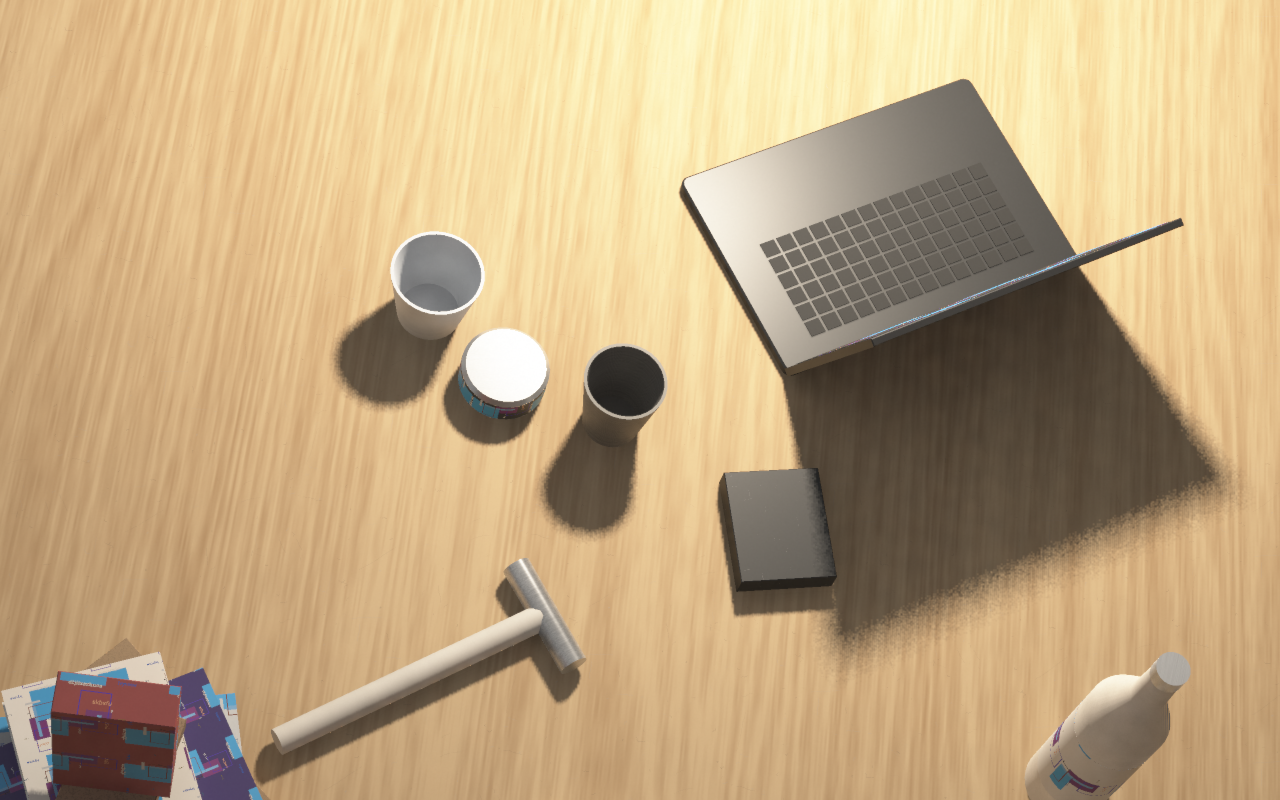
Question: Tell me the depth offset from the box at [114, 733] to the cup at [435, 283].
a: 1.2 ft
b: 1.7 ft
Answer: b

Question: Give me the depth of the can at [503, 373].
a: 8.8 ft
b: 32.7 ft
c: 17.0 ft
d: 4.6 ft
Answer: a

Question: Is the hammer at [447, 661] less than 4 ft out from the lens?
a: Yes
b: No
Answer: b

